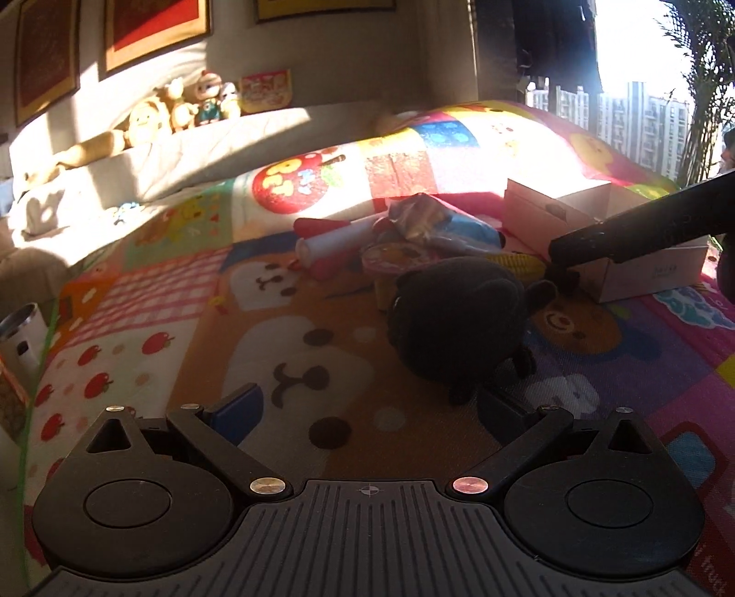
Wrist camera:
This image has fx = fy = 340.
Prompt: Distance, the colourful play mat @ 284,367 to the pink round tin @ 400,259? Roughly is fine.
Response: ~0.11 meters

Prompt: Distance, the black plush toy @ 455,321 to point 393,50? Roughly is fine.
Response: ~1.68 meters

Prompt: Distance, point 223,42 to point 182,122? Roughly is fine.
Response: ~0.46 meters

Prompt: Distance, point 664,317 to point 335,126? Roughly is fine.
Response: ~1.38 meters

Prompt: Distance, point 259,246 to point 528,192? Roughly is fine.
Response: ~0.33 meters

